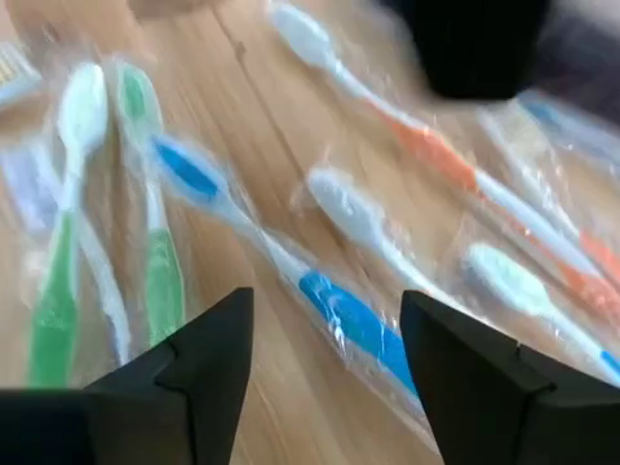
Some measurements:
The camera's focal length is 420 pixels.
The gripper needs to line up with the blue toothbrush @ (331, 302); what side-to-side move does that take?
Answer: right 0.4 centimetres
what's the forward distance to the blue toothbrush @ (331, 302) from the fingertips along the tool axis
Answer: 3.0 centimetres
